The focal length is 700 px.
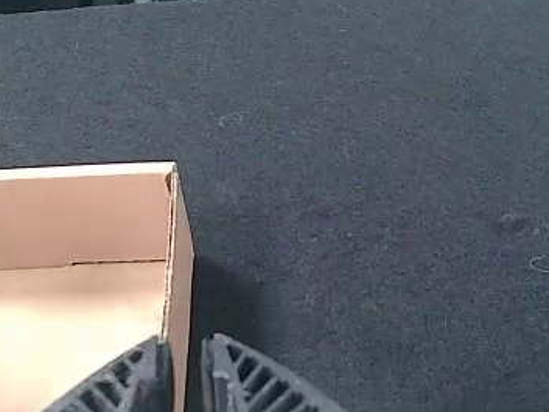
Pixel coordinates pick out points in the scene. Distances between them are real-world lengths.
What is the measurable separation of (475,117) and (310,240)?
98 millimetres

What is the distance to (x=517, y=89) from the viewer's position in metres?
0.328

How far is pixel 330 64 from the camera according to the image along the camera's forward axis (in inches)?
13.73

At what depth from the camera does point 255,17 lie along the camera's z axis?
0.378 meters

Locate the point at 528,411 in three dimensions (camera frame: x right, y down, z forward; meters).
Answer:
(0.082, 0.067, 0.232)

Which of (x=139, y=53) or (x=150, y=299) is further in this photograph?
(x=139, y=53)

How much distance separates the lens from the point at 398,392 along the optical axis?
0.238 metres

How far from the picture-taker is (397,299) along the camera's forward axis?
10.30 inches

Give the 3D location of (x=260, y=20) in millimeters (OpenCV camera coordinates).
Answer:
(-8, -96, 375)

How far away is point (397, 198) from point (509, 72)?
0.092 meters

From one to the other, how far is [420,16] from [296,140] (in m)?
0.103

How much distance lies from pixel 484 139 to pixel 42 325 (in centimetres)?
19.8

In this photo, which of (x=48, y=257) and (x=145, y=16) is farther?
(x=145, y=16)

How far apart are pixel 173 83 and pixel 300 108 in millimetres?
66

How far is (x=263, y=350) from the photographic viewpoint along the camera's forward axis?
0.252m

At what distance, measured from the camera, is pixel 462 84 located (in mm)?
333

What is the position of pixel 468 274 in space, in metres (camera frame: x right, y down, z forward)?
(0.072, 0.026, 0.267)

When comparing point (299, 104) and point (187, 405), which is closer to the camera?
point (187, 405)

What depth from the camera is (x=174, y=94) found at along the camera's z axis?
1.127ft

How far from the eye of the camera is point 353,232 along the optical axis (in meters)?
0.282

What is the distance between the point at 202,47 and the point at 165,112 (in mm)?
49
